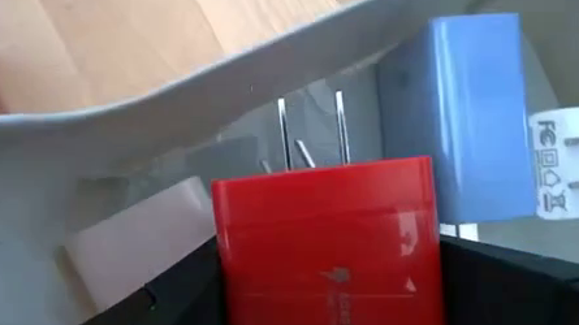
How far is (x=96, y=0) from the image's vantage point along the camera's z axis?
146mm

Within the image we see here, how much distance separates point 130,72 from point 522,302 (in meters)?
0.133

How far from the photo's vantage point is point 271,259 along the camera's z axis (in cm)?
8.6

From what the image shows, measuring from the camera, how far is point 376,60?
0.153 metres

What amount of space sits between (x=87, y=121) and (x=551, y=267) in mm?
85

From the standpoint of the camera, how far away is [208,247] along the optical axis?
0.307ft

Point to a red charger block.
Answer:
(329, 280)

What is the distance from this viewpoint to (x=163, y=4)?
149 mm

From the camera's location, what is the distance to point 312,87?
0.153m

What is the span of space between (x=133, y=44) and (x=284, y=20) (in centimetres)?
5.3

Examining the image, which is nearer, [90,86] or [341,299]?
[341,299]

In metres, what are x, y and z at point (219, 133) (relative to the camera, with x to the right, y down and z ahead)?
(-0.024, -0.010, 0.147)

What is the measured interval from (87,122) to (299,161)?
0.082 metres

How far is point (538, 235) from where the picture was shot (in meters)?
0.163

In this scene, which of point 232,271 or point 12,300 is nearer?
point 232,271

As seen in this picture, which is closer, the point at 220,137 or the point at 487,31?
the point at 487,31

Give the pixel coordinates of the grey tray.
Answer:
(34,163)

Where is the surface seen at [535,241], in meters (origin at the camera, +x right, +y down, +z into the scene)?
(0.096, 0.031, 0.162)

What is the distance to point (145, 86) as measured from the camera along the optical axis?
14.6 cm
